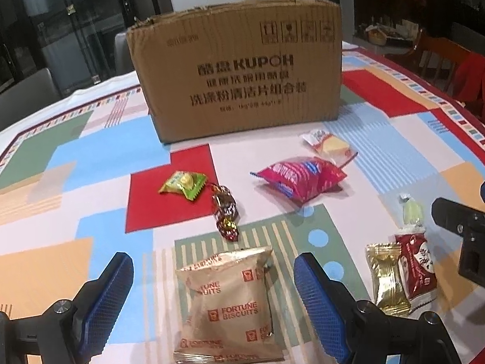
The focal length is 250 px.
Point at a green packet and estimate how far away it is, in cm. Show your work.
Position in the image: (185, 182)
Endpoints: (167, 179), (202, 188)
Size in pixels = sqrt((202 - 167)^2 + (188 - 179)^2) = 36 px
Physical size: about 3.7 cm
Depth = focal length * physical size / size in pixels = 250 * 3.7 / 36 = 25.7 cm
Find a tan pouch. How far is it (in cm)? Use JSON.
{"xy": [228, 328], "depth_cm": 12.6}
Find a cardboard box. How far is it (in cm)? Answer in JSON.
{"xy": [253, 63], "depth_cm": 24.0}
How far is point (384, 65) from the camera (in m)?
0.424
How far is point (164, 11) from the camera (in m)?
1.103
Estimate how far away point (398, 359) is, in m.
0.104
